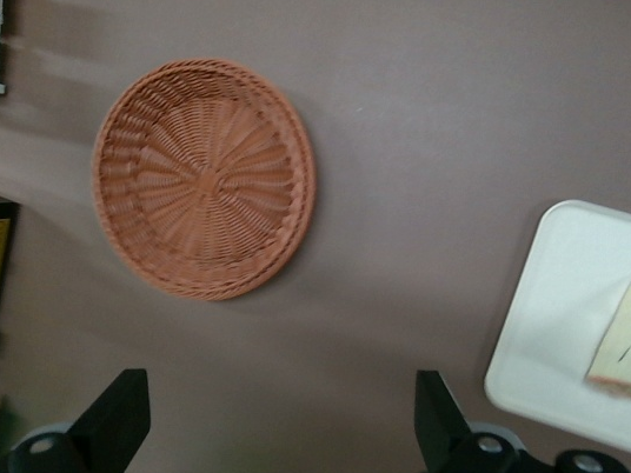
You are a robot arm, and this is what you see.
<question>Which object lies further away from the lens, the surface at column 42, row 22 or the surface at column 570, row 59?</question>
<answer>surface at column 42, row 22</answer>
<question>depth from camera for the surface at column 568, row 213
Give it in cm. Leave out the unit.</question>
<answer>52.6</answer>
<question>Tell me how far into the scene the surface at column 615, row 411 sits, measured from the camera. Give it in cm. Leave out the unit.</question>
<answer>54.0</answer>
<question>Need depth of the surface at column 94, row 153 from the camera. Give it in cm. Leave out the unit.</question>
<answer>57.8</answer>
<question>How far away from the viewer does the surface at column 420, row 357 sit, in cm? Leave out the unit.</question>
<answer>58.1</answer>
